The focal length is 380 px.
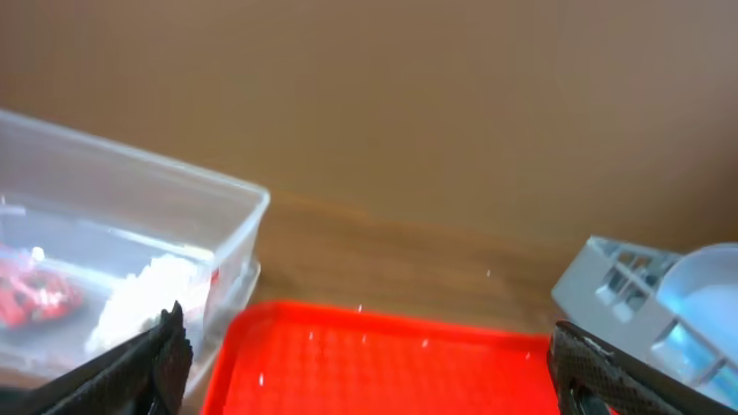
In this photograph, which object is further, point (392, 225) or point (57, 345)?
point (392, 225)

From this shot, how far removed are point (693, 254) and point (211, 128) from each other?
2.097 feet

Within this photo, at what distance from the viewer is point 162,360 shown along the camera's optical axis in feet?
0.272

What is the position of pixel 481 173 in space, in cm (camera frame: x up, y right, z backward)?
(6.0, 19.1, -64.2)

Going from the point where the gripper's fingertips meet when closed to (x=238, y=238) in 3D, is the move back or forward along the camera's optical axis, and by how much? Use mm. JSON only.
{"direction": "forward", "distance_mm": 209}

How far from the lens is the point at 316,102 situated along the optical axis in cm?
56.6

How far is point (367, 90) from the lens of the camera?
56.5cm

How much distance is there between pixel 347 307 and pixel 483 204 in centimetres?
35.9

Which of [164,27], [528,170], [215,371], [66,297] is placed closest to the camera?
[215,371]

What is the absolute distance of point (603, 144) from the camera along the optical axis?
25.18 inches

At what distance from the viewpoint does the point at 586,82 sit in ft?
1.932

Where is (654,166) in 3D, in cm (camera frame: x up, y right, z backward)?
(7.6, 51.4, -66.9)

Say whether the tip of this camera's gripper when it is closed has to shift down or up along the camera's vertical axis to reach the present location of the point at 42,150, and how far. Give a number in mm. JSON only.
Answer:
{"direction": "up", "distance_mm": 95}

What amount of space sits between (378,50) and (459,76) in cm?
12.9

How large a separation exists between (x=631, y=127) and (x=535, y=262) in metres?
0.280

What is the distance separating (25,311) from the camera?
0.995 feet

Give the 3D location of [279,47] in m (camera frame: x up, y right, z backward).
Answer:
(0.228, -0.128, -0.528)

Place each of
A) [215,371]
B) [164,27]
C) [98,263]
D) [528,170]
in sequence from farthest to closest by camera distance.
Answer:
1. [528,170]
2. [164,27]
3. [98,263]
4. [215,371]

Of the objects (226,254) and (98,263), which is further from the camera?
(98,263)

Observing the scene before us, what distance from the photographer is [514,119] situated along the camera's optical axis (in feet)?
1.985

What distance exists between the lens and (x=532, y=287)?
57.2cm

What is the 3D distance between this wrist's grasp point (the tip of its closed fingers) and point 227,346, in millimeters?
258

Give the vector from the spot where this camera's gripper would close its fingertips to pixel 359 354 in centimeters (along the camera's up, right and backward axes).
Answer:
(-10.5, -0.9, -26.1)

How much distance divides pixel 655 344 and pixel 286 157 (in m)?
0.539

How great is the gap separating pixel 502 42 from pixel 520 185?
24.2 cm

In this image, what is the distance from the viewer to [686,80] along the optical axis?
23.69 inches

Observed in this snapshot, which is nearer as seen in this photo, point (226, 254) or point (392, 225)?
point (226, 254)
